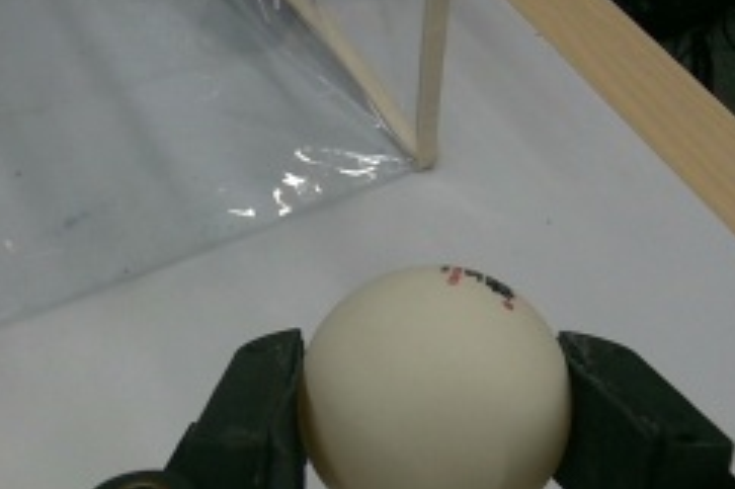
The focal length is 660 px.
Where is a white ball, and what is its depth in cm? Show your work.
Position in the image: (435, 399)
Edge pixels: (302, 403), (569, 403)
Size in pixels = 569 - 302 = 267 px
Physical size ≈ 3.5 cm
Depth = focal length · physical size / size in pixels = 660 · 3.5 / 267 = 8.7 cm
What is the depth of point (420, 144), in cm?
30.8
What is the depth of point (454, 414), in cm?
8.0
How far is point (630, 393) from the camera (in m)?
0.080
